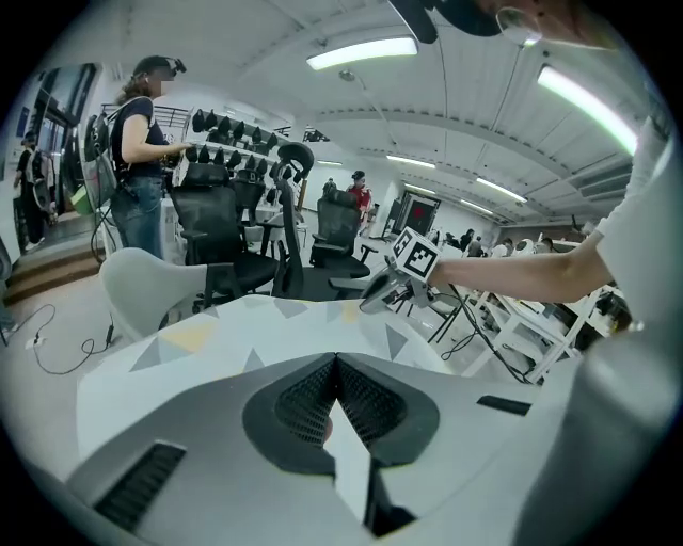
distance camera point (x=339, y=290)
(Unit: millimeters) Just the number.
770

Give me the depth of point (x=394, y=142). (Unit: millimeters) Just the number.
3229

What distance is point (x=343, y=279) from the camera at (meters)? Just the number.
0.765

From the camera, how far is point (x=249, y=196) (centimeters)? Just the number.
178.0

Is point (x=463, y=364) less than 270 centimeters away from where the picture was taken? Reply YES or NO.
YES

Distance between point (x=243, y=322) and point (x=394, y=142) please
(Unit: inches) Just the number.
186.3

